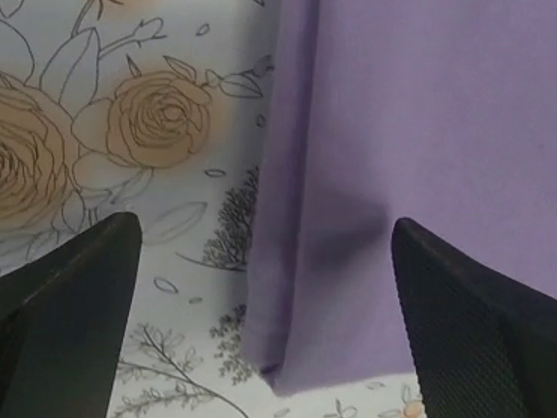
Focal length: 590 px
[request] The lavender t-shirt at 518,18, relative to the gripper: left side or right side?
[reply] right
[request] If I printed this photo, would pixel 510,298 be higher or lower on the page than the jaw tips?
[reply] lower
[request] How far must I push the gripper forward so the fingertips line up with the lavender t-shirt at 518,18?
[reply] 4.3 centimetres
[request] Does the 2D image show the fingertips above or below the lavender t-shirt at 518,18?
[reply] below
